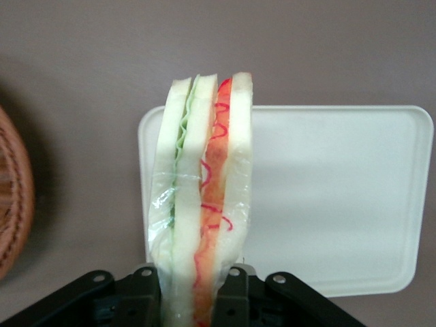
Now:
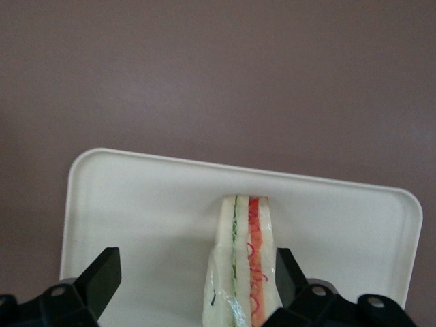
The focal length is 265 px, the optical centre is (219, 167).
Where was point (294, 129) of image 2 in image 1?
[320, 68]
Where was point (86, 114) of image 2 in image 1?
[141, 79]
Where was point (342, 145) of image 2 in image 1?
[361, 76]
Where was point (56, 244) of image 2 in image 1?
[133, 196]
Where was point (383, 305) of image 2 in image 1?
on the gripper
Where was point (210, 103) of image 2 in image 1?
[247, 54]
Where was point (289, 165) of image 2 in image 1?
[319, 100]
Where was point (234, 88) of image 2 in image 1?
[266, 38]
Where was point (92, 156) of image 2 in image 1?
[154, 115]
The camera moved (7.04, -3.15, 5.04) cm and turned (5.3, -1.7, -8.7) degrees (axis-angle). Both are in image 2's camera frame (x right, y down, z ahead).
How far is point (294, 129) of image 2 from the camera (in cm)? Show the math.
Match in image 1: (320, 68)
Lens distortion: small
With the camera's turn undone = (320, 68) rotated by (-5.3, 1.7, 8.7) degrees = (338, 110)
Disparity in x = 338 - 294 = 44 px
Pixels from centre = 338 - 219 = 119 px
Depth = (focal length × move right - pixels from centre × move ahead) / disparity = (265 × 7.04 - 119 × 5.04) / 44 = (1865.6 - 599.76) / 44 = 1265.84 / 44 = 28.8 cm
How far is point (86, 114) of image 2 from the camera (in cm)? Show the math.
Match in image 1: (141, 79)
Lens distortion: small
With the camera's turn undone = (141, 79) rotated by (-5.3, 1.7, 8.7) degrees = (163, 96)
Disparity in x = 163 - 86 = 77 px
Pixels from centre = 163 - 219 = -56 px
Depth = (focal length × move right - pixels from centre × move ahead) / disparity = (265 × 7.04 - (-56) × 5.04) / 77 = (1865.6 - (-282.24)) / 77 = 2147.84 / 77 = 27.9 cm
